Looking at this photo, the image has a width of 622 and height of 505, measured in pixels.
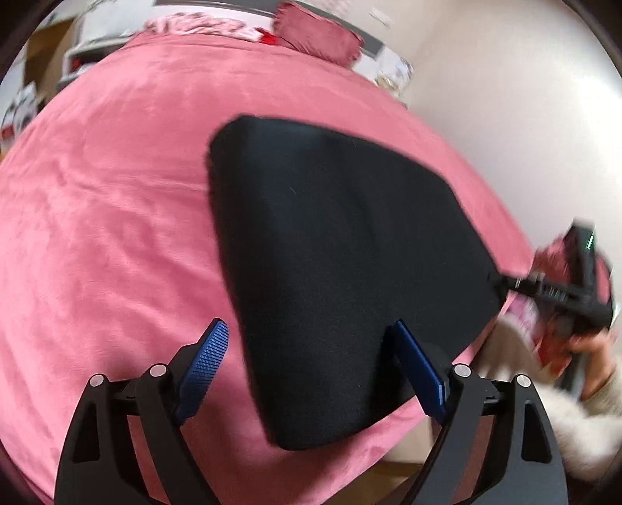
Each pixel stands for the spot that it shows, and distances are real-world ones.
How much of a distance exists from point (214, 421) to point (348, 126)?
1.381 feet

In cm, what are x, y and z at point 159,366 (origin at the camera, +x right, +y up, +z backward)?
(-5.2, -3.6, -6.3)

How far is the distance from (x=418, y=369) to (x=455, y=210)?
0.228m

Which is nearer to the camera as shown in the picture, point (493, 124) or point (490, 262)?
point (490, 262)

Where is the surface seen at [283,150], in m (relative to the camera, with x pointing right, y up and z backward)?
(-0.020, 0.076, -0.155)

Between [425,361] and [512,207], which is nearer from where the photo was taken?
[425,361]

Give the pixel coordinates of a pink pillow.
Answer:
[319,33]

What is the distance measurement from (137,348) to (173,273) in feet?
0.157

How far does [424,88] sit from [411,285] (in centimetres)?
253.3

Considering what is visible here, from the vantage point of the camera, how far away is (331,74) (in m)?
0.786

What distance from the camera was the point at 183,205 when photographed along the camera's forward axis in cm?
14.6

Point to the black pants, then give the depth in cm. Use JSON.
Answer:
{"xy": [342, 264], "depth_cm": 13.2}

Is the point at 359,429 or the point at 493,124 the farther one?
the point at 493,124

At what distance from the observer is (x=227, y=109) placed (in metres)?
0.238

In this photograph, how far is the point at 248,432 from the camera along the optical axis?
0.286 ft

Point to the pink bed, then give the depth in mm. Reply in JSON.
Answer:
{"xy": [116, 194], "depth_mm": 123}

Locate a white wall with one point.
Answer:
(524, 116)

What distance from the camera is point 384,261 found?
0.488 ft

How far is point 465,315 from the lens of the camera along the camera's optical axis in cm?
16.9

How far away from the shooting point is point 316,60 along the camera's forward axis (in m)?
1.021

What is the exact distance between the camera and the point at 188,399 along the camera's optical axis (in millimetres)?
60
